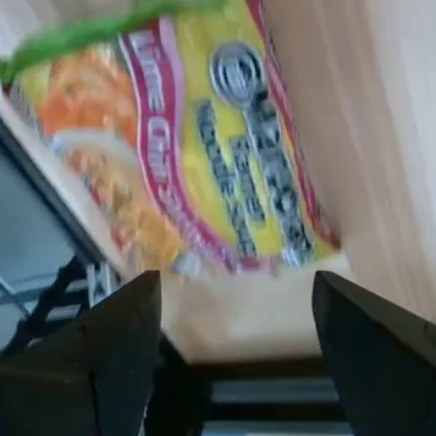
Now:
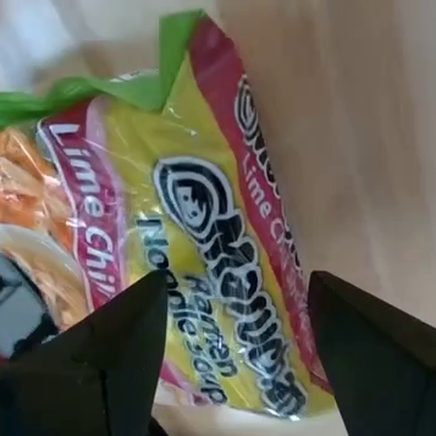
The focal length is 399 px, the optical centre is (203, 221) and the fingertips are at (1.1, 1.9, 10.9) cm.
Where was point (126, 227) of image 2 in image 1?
[182, 113]
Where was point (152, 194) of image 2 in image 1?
[206, 81]
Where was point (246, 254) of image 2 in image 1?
[271, 110]
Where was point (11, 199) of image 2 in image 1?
[86, 107]
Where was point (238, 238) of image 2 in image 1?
[267, 100]
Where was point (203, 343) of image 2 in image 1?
[240, 199]
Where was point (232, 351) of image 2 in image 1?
[261, 200]
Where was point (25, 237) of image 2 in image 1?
[94, 140]
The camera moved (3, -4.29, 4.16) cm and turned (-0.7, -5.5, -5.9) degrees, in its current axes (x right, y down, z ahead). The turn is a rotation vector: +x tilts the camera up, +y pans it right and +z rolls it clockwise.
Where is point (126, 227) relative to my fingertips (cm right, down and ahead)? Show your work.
In image 1: (182, 113)
Lens distortion: small
Without the rotation = (182, 113) rotated by (0.7, 5.5, 5.9) degrees = (232, 108)
Shift in y = 108 - 227 = -119 px
Pixels from centre = 108 - 221 = -113 px
Depth = (focal length * move down - pixels from centre * move ahead) / shift = (399 * (-4.29) - (-113) * 4.16) / (-119) = (-1711.71 - (-470.08)) / (-119) = -1241.63 / (-119) = 10.4 cm
Right of the camera = (x - centre x) * depth / focal length = (126 - 203) * 10.4 / 399 = -2.0 cm
Down from the camera = (y - centre y) * depth / focal length = (227 - 221) * 10.4 / 399 = 0.2 cm
Offset = (right, down, depth) - fingertips = (-2.0, 0.2, 10.4) - (1.1, 1.9, 10.9) = (-3.1, -1.7, -0.5) cm
Between the fingers? maybe
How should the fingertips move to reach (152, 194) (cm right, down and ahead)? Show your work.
In image 1: (206, 81)
Lens distortion: small
Without the rotation = (206, 81) rotated by (0.7, 5.5, 5.9) degrees = (259, 78)
Shift in y = 78 - 194 = -116 px
Pixels from centre = 78 - 221 = -143 px
Depth = (focal length * move down - pixels from centre * move ahead) / shift = (399 * (-4.29) - (-143) * 4.16) / (-116) = (-1711.71 - (-594.88)) / (-116) = -1116.83 / (-116) = 9.6 cm
Right of the camera = (x - centre x) * depth / focal length = (152 - 203) * 9.6 / 399 = -1.2 cm
Down from the camera = (y - centre y) * depth / focal length = (194 - 221) * 9.6 / 399 = -0.6 cm
Offset = (right, down, depth) - fingertips = (-1.2, -0.6, 9.6) - (1.1, 1.9, 10.9) = (-2.3, -2.5, -1.3) cm
Between the fingers? no
